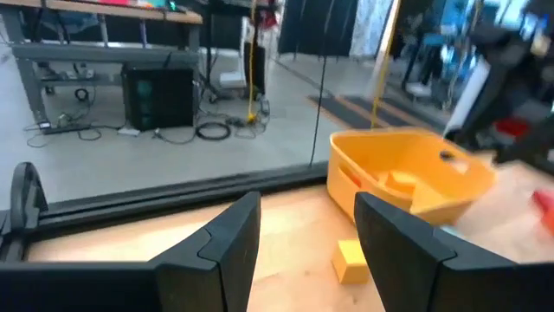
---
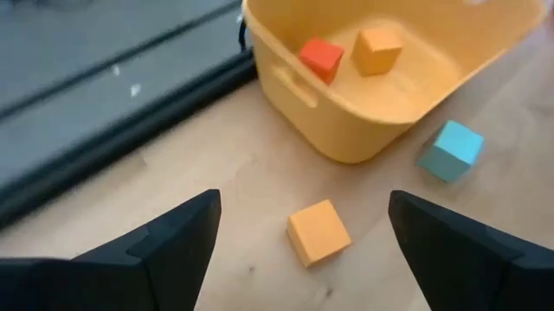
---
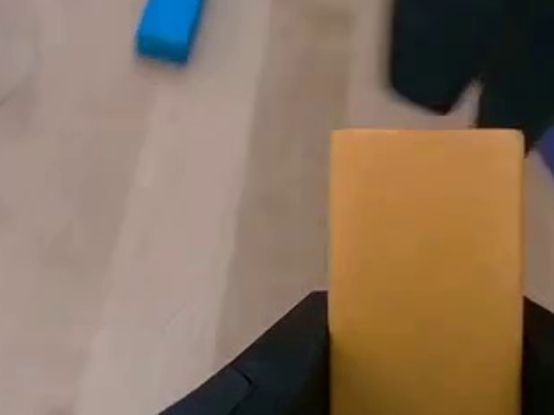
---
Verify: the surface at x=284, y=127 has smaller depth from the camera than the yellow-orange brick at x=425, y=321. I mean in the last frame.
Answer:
No.
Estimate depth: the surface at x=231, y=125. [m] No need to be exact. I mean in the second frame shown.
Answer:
The depth is 0.23 m.
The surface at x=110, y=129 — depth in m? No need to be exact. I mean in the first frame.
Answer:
Maybe 2.24 m.
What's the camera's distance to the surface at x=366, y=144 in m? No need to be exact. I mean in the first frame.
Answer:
The depth is 0.42 m.
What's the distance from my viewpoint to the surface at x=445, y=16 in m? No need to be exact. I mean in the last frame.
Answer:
I'd estimate 0.08 m.
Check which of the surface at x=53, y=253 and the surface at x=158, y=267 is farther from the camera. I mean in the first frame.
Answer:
That would be the surface at x=53, y=253.
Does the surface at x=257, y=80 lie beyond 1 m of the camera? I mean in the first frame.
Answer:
Yes.
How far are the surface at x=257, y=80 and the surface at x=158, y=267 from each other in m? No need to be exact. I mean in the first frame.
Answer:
Around 3.30 m, point to point.
